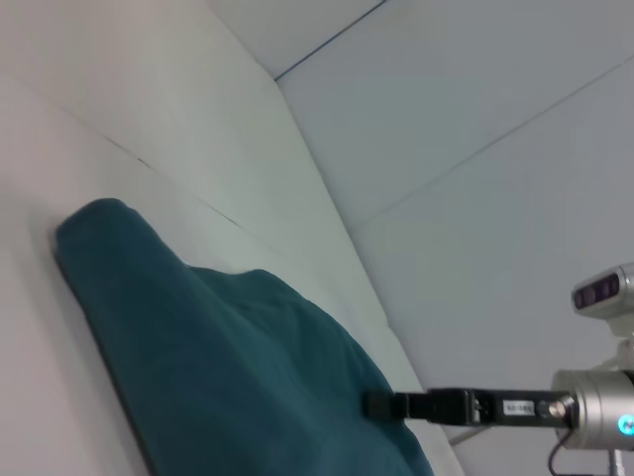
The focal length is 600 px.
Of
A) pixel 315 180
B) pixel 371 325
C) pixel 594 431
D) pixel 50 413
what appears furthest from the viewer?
pixel 315 180

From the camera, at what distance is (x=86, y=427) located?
0.259 metres

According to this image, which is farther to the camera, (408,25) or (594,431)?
(408,25)

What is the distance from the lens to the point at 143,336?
28.7cm

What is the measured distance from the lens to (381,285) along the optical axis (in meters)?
0.981

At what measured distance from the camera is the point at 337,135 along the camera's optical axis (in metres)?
1.115

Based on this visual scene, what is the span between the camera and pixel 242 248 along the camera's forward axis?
0.545 meters

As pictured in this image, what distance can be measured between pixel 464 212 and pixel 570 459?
380mm

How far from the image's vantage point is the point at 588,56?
0.958 metres

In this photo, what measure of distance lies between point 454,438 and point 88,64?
0.679 meters

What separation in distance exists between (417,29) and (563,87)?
0.293 meters

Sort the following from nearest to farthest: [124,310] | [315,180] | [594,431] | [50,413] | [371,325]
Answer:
[50,413], [124,310], [594,431], [371,325], [315,180]

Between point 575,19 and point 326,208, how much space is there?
20.00 inches

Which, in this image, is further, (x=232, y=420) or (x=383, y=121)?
(x=383, y=121)

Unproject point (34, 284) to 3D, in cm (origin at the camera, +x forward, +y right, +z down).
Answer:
(27.9, -12.6, 1.9)

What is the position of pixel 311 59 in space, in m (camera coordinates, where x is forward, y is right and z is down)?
(1.181, 0.003, -0.356)

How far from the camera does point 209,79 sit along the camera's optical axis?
30.14 inches

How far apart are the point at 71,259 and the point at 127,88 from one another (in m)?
0.252

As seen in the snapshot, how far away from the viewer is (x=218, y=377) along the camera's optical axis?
279mm

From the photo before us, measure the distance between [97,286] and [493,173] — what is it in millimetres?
779

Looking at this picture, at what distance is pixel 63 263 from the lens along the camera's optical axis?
304 millimetres

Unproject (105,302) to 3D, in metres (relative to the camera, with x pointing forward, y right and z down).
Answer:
(0.294, -0.099, 0.030)

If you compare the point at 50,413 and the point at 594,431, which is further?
the point at 594,431
